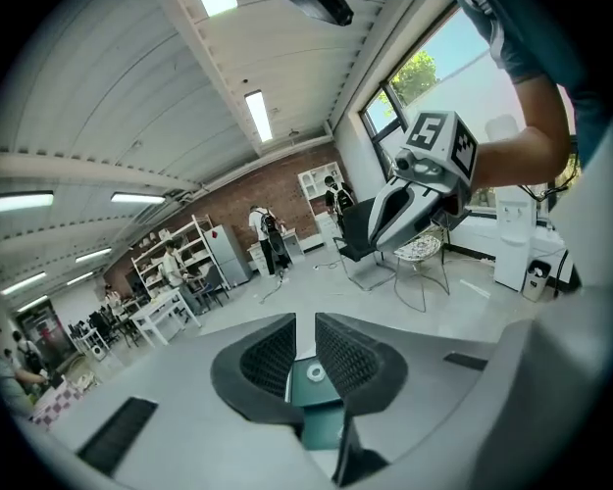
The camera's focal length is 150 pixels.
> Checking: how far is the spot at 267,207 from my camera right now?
526.7 centimetres
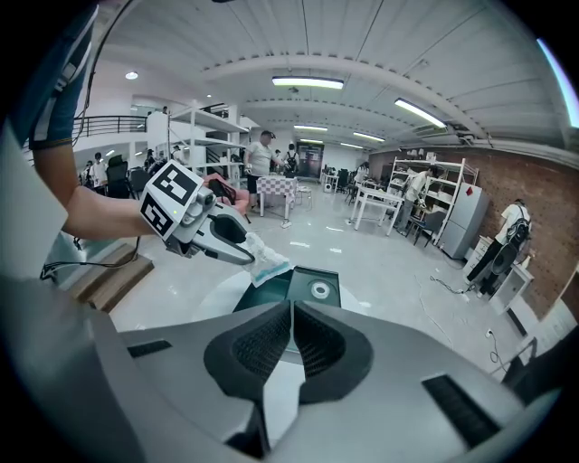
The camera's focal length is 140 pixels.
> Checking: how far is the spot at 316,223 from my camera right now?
367.6 centimetres
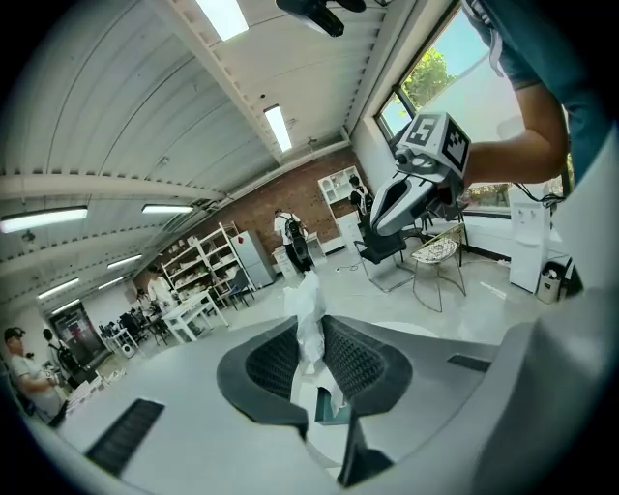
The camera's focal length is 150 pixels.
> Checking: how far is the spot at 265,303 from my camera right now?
384.6 centimetres
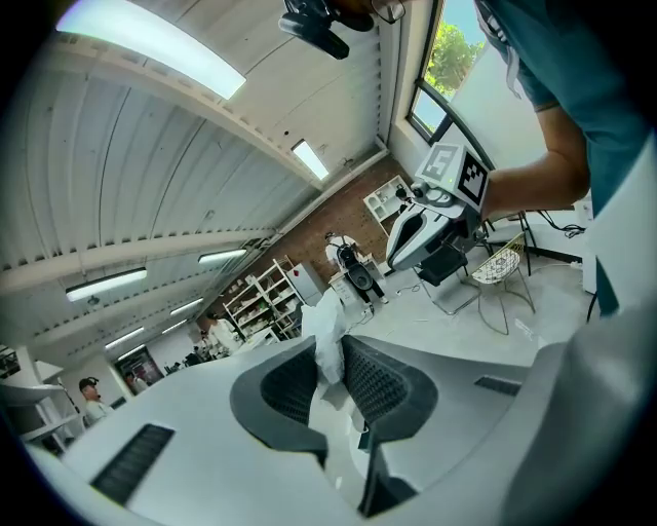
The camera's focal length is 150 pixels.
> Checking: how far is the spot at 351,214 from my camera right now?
552.3 centimetres
